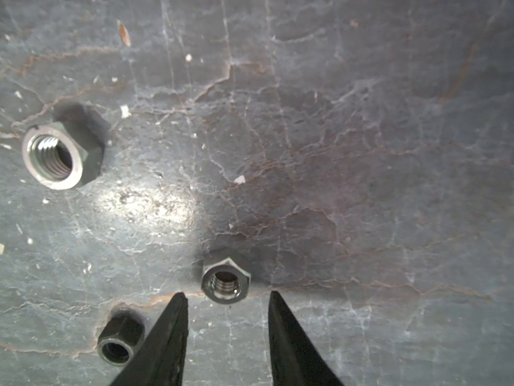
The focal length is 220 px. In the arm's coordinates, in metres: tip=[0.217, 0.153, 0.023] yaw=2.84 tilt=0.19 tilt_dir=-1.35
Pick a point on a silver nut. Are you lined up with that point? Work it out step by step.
Silver nut: at (226, 279)
Where the gripper would land: (226, 296)
Gap right in the picture ≈ -0.001 m
Gap up in the picture ≈ 0.004 m
Picture right, in the arm's axes = (cos(yaw), sin(yaw)) = (cos(2.84), sin(2.84)) = (-0.955, 0.297)
Picture up, in the arm's axes = (-sin(yaw), cos(yaw)) = (-0.297, -0.955)
Move = gap right × picture right + gap up × picture up = -0.001 × (-0.955, 0.297) + 0.004 × (-0.297, -0.955) = (0.000, -0.004) m
New position = tip + move = (0.217, 0.153) + (0.000, -0.004) = (0.217, 0.149) m
Length of the move = √(0.000² + (-0.004)²) = 0.004 m
Lined up (within 0.02 m)? 0.004 < 0.02, so yes
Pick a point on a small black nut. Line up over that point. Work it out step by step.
Small black nut: at (120, 341)
Where the gripper would land: (226, 296)
Gap right in the picture ≈ -0.055 m
Gap up in the picture ≈ -0.029 m
Picture right, in the arm's axes = (cos(yaw), sin(yaw)) = (cos(2.84), sin(2.84)) = (-0.955, 0.297)
Picture up, in the arm's axes = (-sin(yaw), cos(yaw)) = (-0.297, -0.955)
Move = gap right × picture right + gap up × picture up = -0.055 × (-0.955, 0.297) + (-0.029) × (-0.297, -0.955) = (0.061, 0.011) m
New position = tip + move = (0.217, 0.153) + (0.061, 0.011) = (0.278, 0.164) m
Length of the move = √(0.061² + 0.011²) = 0.062 m
Lined up before the move (within 0.02 m)? 0.062 ≥ 0.02, so no
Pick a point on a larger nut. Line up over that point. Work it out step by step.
Larger nut: at (61, 155)
Where the gripper would land: (226, 296)
Gap right in the picture ≈ -0.072 m
Gap up in the picture ≈ 0.059 m
Picture right, in the arm's axes = (cos(yaw), sin(yaw)) = (cos(2.84), sin(2.84)) = (-0.955, 0.297)
Picture up, in the arm's axes = (-sin(yaw), cos(yaw)) = (-0.297, -0.955)
Move = gap right × picture right + gap up × picture up = -0.072 × (-0.955, 0.297) + 0.059 × (-0.297, -0.955) = (0.051, -0.078) m
New position = tip + move = (0.217, 0.153) + (0.051, -0.078) = (0.268, 0.075) m
Length of the move = √(0.051² + (-0.078)²) = 0.093 m
Lined up before the move (within 0.02 m)? 0.093 ≥ 0.02, so no
